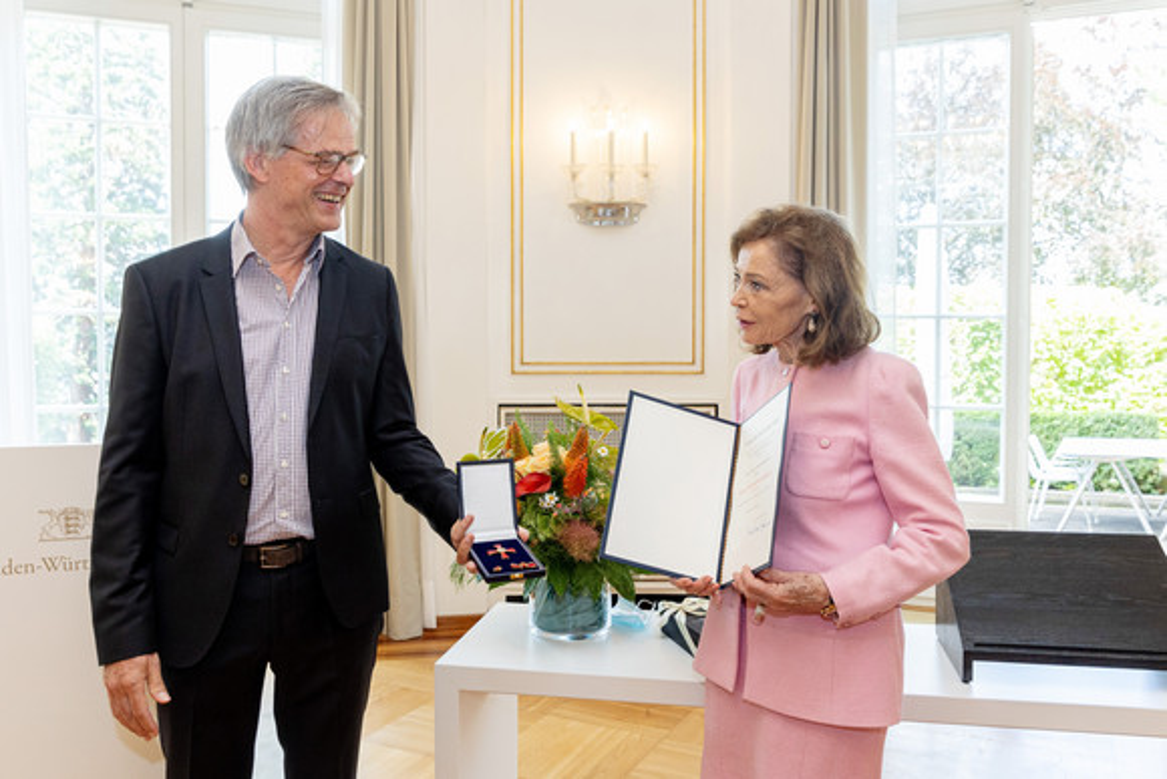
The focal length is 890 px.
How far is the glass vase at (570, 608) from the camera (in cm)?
184.2
